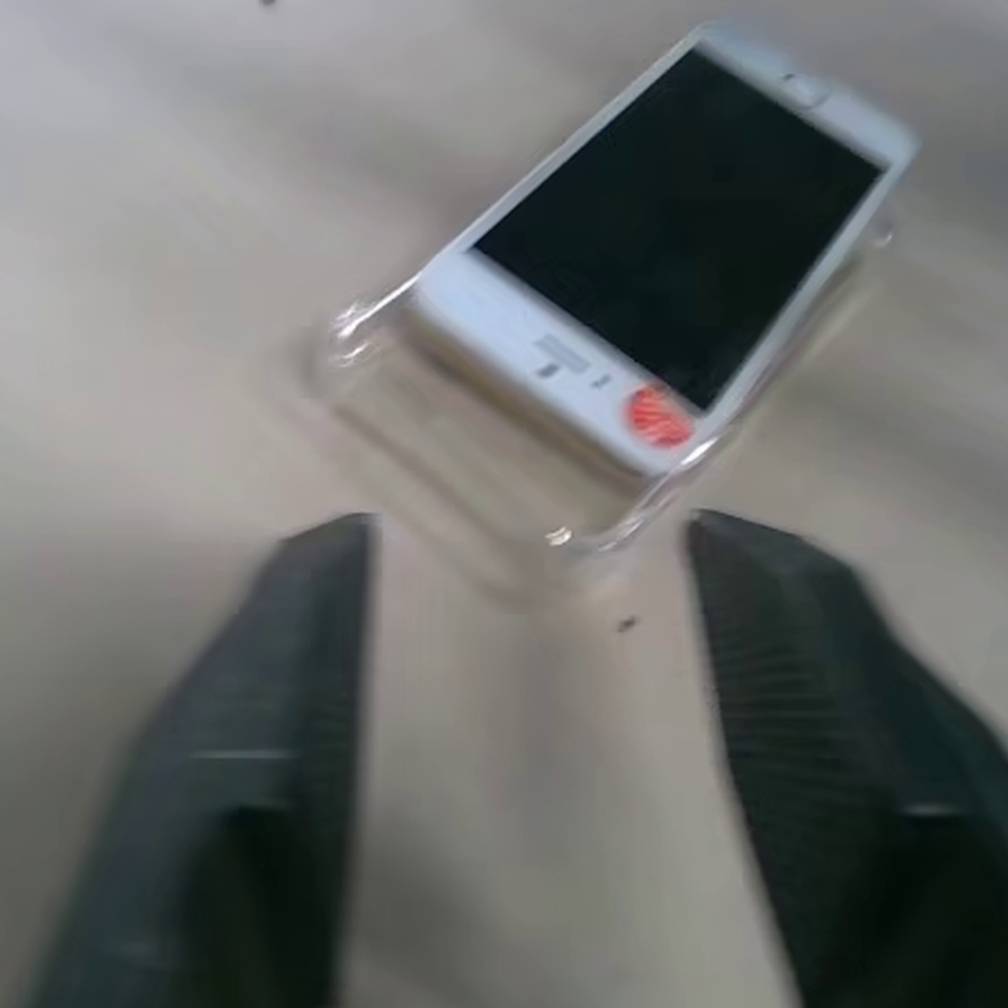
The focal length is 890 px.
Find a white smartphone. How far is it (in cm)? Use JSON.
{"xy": [642, 280], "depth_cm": 15.8}
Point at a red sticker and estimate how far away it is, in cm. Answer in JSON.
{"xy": [651, 415], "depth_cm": 14.2}
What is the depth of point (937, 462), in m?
0.156
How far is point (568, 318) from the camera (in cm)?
15.0
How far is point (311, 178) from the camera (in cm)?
16.5
